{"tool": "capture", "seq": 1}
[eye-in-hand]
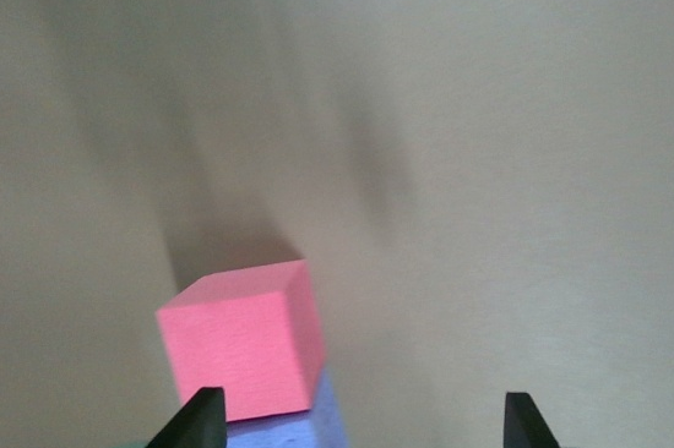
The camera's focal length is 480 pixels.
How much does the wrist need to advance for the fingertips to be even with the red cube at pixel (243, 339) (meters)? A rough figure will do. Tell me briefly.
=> Still 0.06 metres.
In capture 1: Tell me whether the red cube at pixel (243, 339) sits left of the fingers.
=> yes
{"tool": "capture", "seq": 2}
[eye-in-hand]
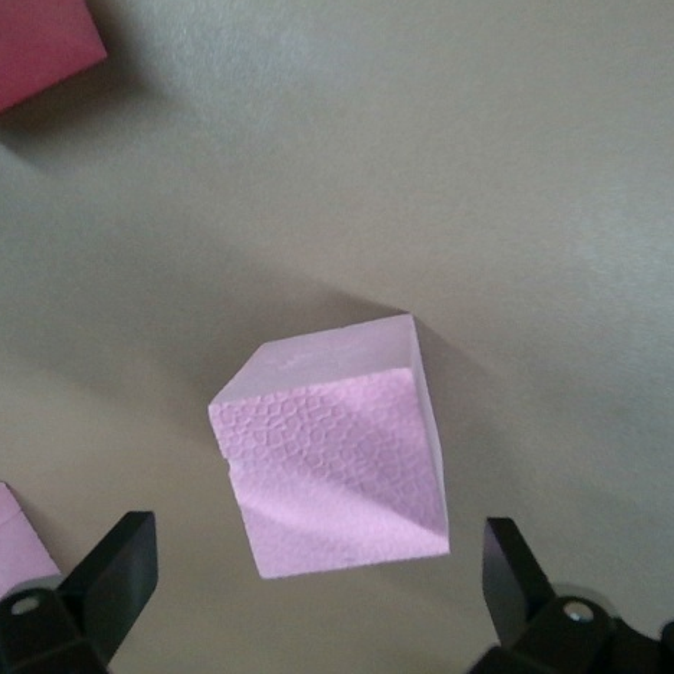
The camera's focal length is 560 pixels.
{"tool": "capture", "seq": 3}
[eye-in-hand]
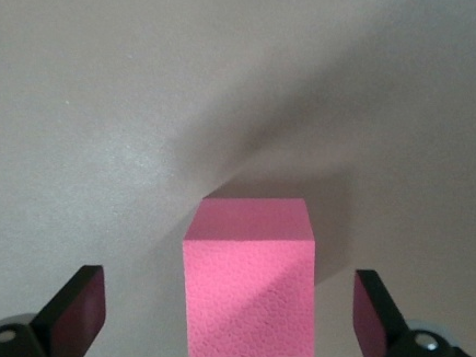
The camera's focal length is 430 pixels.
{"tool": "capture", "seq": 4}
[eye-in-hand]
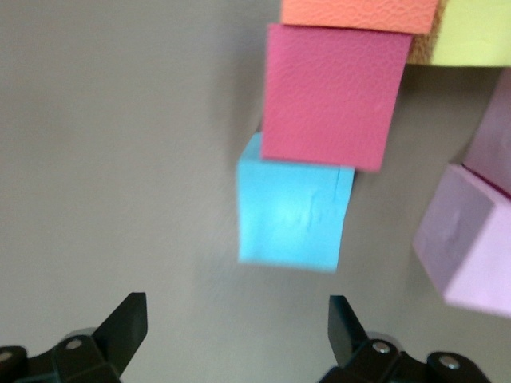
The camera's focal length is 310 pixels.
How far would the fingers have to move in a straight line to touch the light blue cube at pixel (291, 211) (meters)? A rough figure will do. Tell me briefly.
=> roughly 0.06 metres
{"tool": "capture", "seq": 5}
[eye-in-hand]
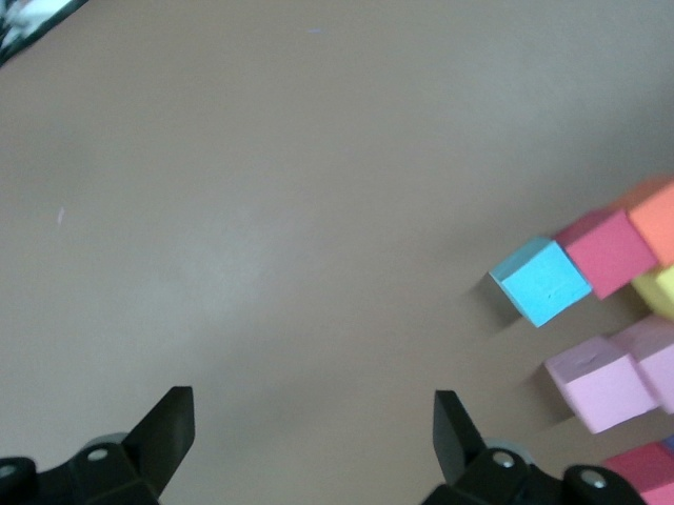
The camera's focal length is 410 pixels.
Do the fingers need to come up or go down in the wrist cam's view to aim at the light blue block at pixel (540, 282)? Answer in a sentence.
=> The gripper should go up.
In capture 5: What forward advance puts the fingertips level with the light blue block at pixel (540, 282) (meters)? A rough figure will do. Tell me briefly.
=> Close to 0.22 metres.
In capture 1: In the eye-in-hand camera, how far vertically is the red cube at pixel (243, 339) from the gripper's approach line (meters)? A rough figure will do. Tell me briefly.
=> Approximately 0.01 metres up.
